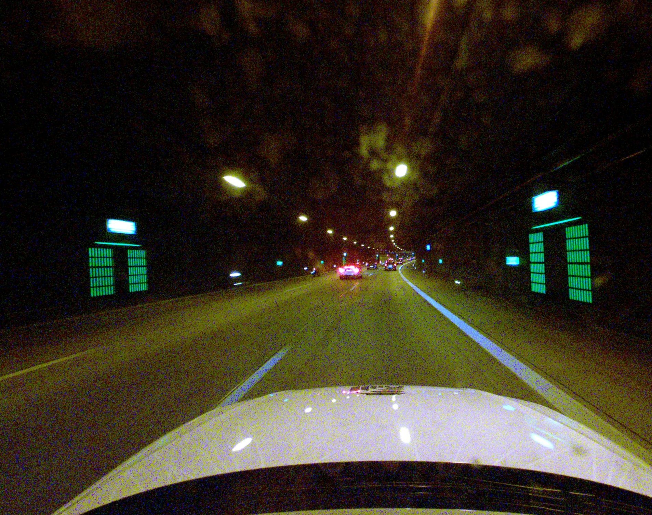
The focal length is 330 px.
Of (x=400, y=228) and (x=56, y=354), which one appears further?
(x=400, y=228)

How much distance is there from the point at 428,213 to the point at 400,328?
19.9 meters

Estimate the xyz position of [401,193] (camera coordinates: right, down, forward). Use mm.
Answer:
(4131, -3410, 17464)

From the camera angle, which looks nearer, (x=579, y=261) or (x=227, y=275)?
(x=579, y=261)

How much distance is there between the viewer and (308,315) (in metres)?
9.62

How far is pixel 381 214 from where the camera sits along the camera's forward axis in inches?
989

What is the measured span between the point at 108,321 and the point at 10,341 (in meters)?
2.17

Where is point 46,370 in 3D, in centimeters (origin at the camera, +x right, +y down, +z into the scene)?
(-397, 161, 542)

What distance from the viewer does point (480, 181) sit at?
1508 centimetres

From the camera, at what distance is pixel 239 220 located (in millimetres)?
24692

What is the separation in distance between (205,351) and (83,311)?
25.3ft

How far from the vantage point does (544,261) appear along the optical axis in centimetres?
1061

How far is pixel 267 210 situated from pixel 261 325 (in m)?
14.5

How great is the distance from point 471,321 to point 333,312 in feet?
13.2

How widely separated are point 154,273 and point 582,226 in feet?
56.2

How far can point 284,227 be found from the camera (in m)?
31.7

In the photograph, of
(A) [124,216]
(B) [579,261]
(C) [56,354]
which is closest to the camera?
(C) [56,354]

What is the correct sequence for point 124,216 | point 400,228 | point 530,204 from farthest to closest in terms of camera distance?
point 400,228, point 124,216, point 530,204

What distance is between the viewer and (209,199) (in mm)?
18071

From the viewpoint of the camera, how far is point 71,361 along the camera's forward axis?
581 cm

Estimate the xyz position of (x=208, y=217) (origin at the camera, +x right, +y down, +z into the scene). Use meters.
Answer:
(-7.05, -2.45, 21.69)

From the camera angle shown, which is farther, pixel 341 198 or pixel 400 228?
pixel 400 228

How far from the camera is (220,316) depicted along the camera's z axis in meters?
9.97
